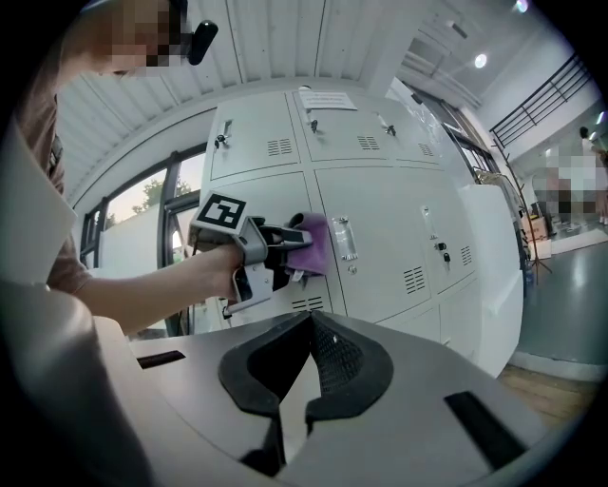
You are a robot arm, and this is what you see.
Depth estimate for the spot at pixel (367, 181), please. Answer in mm. A rough figure will do. Digits only.
Answer: 367
what's the real distance the spot at pixel (263, 201) to the spot at pixel (421, 273)
Answer in mm. A rough figure will do. Digits only.
Answer: 458
Is the spot at pixel (190, 292) nearer than 240 mm to the camera or not? Answer yes or no.
Answer: Yes.
Please verify whether the lens is less than 600 mm from the spot at pixel (268, 146). Answer yes or no.
Answer: Yes.
Checking: how far is the spot at pixel (263, 201) from my camera right now in mm? A rough figure will do. Digits only.
Answer: 335
